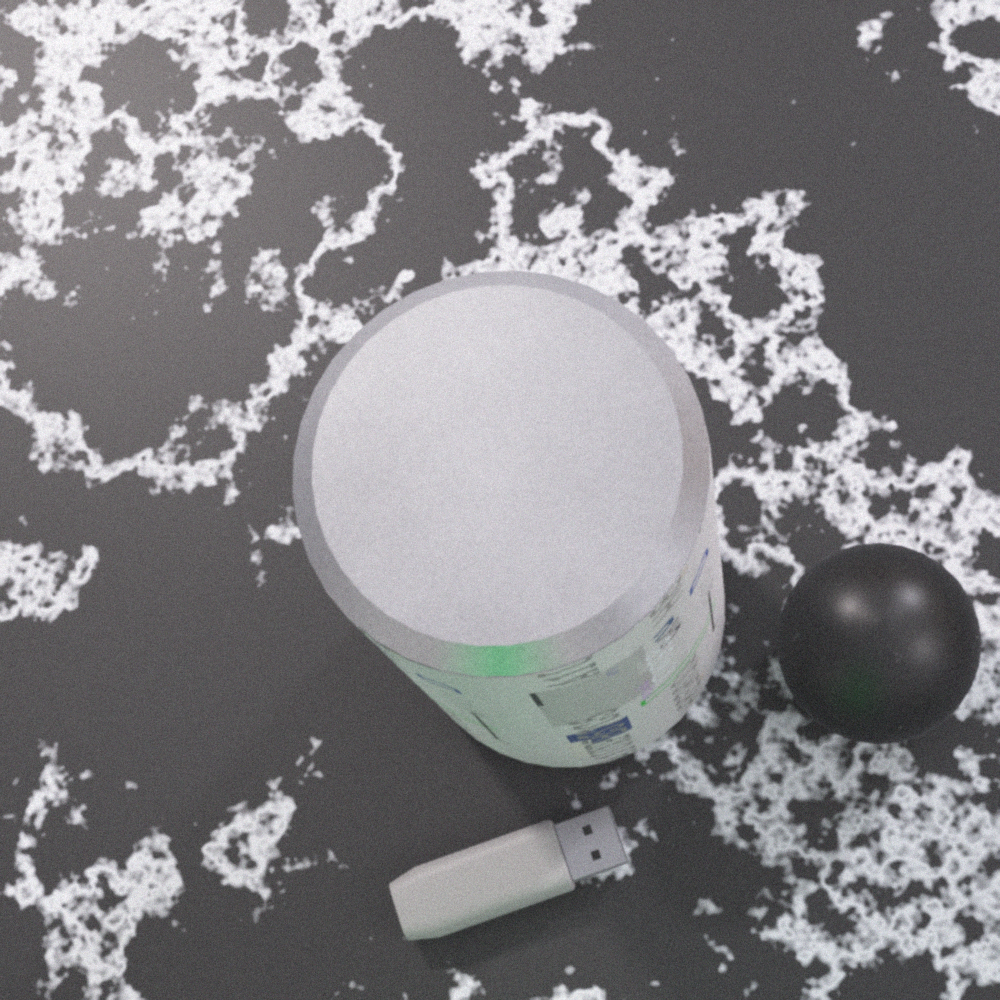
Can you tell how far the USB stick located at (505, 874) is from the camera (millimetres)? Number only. 405
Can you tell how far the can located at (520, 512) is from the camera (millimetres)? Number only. 307
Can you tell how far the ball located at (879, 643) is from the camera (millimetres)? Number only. 377
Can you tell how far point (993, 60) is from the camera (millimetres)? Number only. 446
